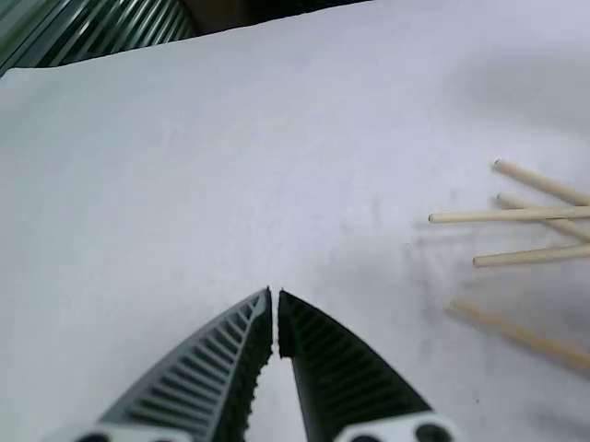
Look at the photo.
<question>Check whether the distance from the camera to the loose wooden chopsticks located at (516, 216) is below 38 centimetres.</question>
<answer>yep</answer>
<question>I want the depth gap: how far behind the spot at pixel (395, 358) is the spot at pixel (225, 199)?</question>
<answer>The range offset of the spot at pixel (225, 199) beyond the spot at pixel (395, 358) is 8.5 centimetres.</answer>
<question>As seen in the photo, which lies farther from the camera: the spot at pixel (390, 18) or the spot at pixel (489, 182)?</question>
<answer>Between the spot at pixel (489, 182) and the spot at pixel (390, 18), the one that lies farther from the camera is the spot at pixel (390, 18).</answer>
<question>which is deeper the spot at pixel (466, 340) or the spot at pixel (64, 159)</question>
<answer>Of the two, the spot at pixel (466, 340) and the spot at pixel (64, 159), the farther is the spot at pixel (64, 159).</answer>
